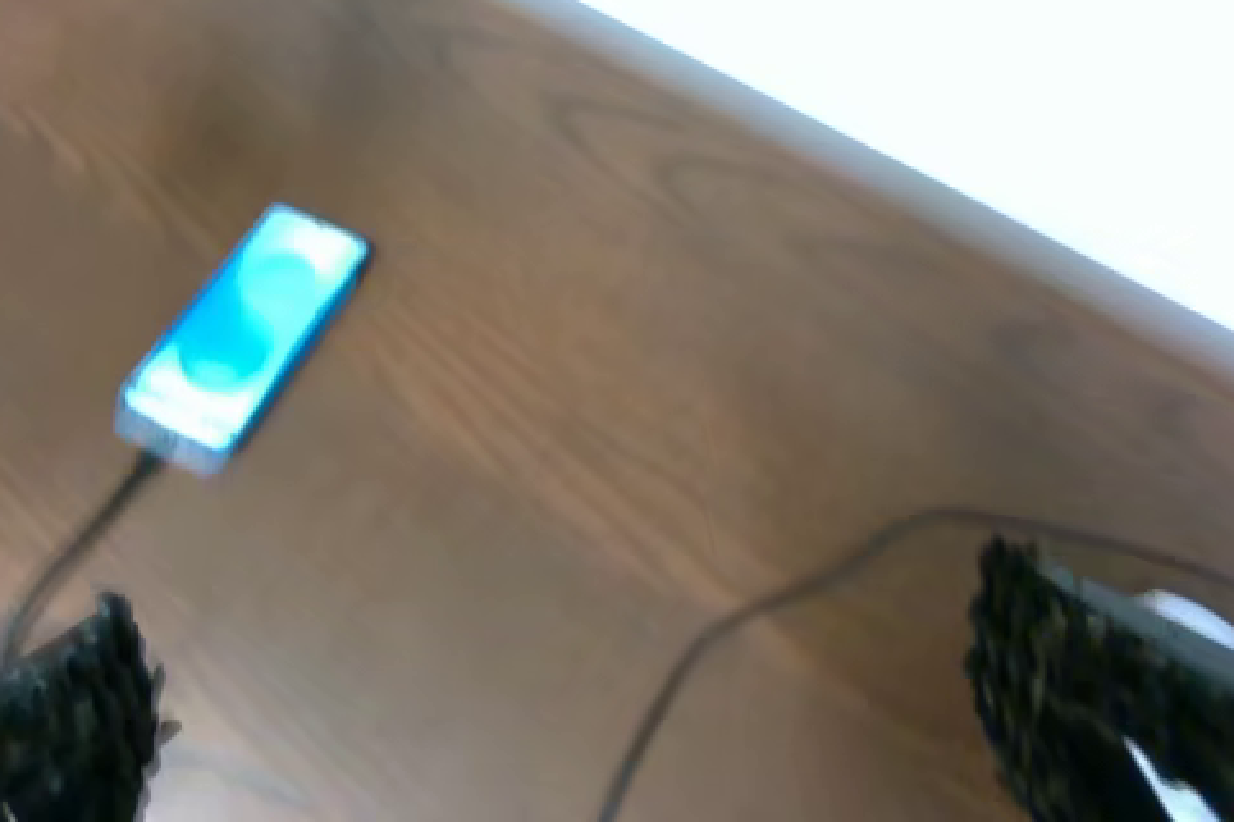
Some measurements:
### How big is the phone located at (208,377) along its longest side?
around 172 mm

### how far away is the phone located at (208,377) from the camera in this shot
around 473 mm

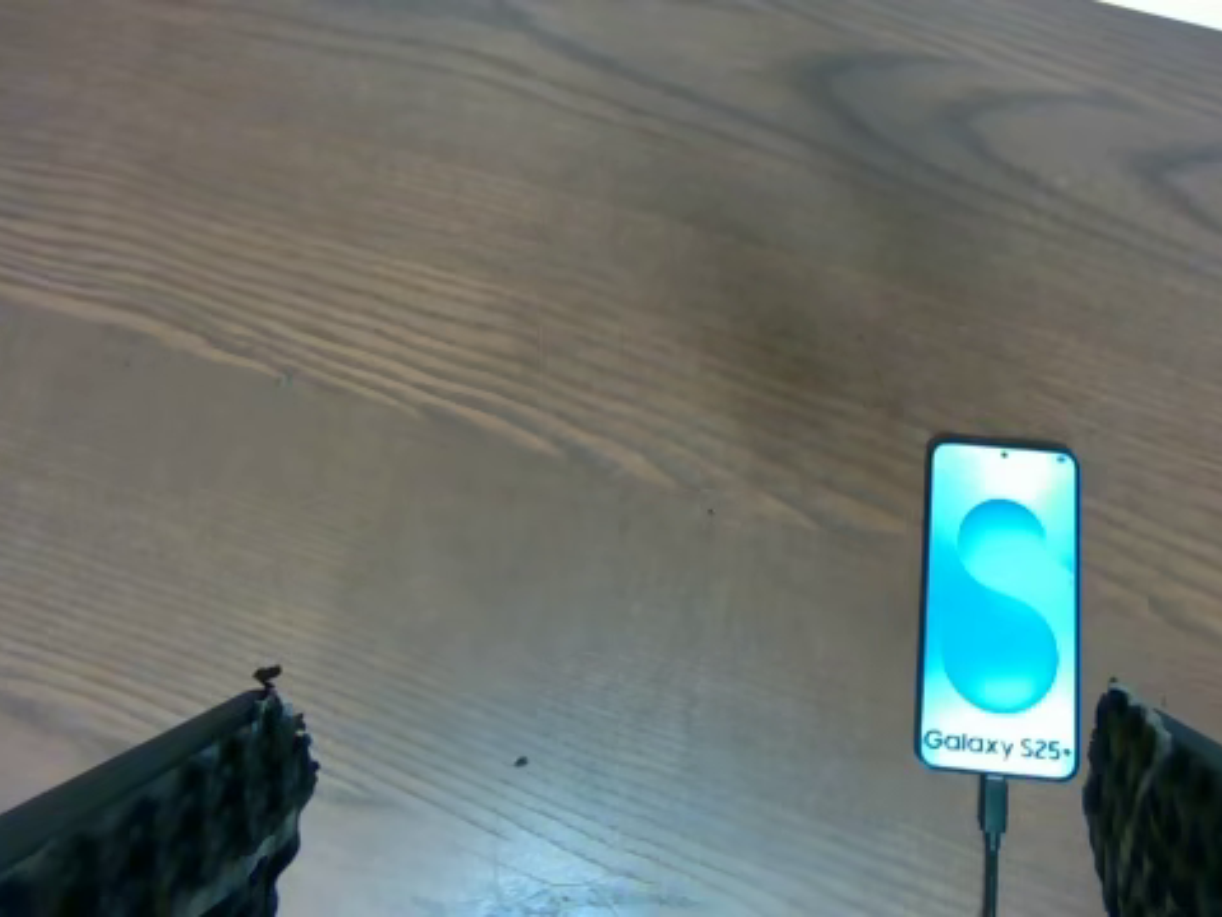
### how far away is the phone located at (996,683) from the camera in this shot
around 390 mm

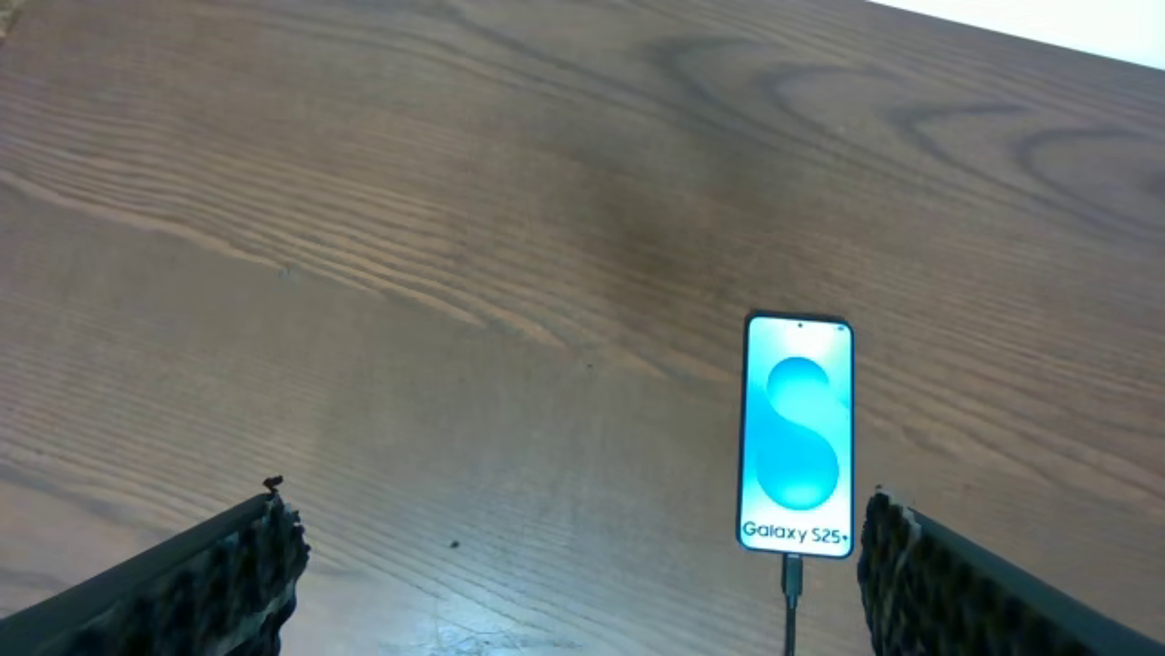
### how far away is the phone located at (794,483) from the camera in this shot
around 390 mm

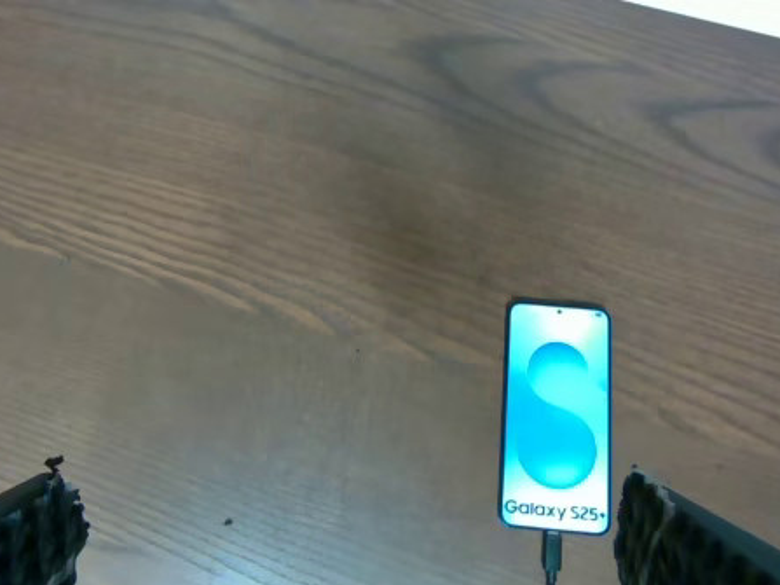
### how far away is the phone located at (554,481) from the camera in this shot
around 388 mm

